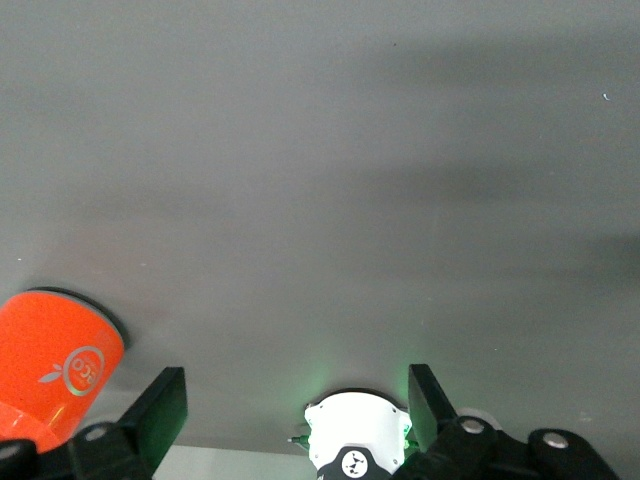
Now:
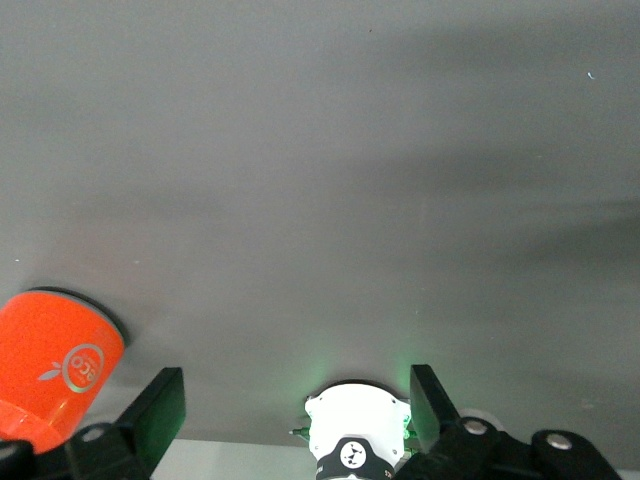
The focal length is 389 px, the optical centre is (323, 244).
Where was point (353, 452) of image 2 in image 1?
[355, 461]
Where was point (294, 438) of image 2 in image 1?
[293, 446]
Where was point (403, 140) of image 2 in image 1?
[418, 151]
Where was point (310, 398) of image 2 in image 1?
[310, 406]
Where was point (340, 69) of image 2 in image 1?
[360, 79]
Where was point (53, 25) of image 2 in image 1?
[74, 26]
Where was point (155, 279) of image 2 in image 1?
[160, 282]
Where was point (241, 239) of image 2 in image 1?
[250, 244]
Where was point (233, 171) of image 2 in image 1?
[246, 176]
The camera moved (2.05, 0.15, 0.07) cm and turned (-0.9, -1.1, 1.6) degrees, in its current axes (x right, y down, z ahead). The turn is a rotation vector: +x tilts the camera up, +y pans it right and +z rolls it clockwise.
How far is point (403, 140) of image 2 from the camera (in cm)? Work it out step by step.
Match in image 1: (418, 151)
Lens distortion: small
Corrected for the turn = (418, 151) rotated by (0.9, 1.1, -1.6) degrees = (424, 141)
Disparity in x = 424 - 403 = 21 px
Pixels from centre = 424 - 323 = 101 px
Depth = (focal length × move right - pixels from centre × move ahead) / disparity = (389 × 2.05 - 101 × 0.07) / 21 = (797.45 - 7.07) / 21 = 790.38 / 21 = 37.6 cm
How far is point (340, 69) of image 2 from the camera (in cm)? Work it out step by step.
Match in image 1: (360, 79)
Lens distortion: small
Corrected for the turn = (360, 79) rotated by (0.9, 1.1, -1.6) degrees = (363, 70)
Disparity in x = 363 - 340 = 23 px
Pixels from centre = 363 - 323 = 40 px
Depth = (focal length × move right - pixels from centre × move ahead) / disparity = (389 × 2.05 - 40 × 0.07) / 23 = (797.45 - 2.8) / 23 = 794.65 / 23 = 34.5 cm
